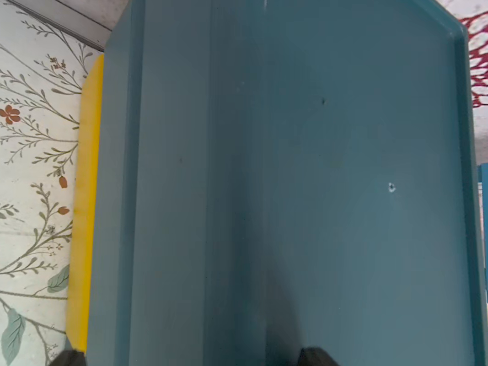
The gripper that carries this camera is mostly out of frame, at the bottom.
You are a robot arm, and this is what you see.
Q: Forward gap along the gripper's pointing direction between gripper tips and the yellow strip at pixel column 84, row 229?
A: 118 millimetres
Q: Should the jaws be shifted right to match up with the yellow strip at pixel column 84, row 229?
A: No
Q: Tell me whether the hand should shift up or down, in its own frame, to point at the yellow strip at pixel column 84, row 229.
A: Down
